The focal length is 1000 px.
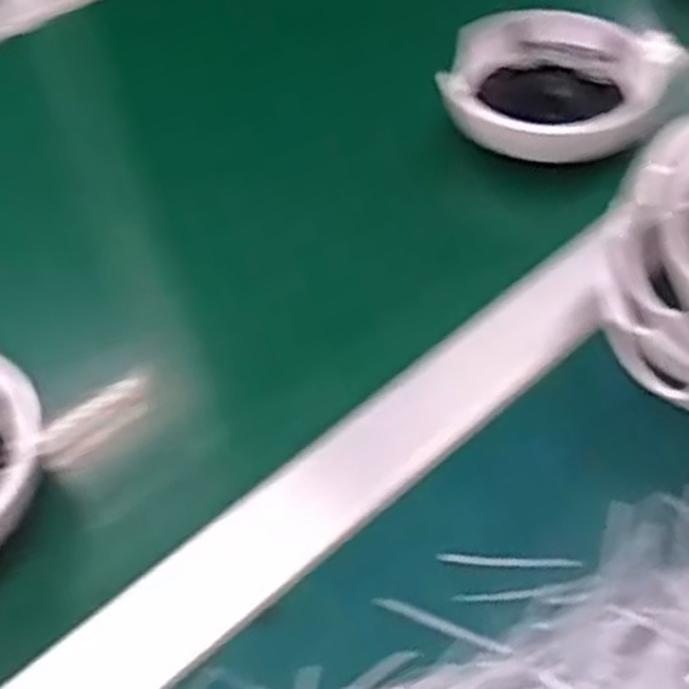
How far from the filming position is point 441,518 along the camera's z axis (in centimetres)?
42.4

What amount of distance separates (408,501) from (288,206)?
0.373m

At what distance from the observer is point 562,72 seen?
1.852 feet

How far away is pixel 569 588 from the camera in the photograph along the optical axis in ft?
1.247

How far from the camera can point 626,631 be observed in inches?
14.46

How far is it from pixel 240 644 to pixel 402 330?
365 millimetres

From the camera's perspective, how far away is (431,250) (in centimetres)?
69.5

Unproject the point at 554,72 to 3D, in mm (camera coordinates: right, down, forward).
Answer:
(123, -160, 564)

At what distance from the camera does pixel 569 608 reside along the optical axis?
14.71 inches

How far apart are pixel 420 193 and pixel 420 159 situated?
0.024 metres

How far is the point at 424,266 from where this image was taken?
2.296 ft

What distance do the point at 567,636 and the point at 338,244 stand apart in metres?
0.423

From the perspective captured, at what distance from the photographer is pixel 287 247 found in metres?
0.762

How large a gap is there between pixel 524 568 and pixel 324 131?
0.422m

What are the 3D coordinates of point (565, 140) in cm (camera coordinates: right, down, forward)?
(11.9, -11.0, 52.0)

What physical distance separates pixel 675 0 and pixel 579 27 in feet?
0.497

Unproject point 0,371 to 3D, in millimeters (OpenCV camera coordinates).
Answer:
(-140, 10, 431)

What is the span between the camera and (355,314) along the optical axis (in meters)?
0.741
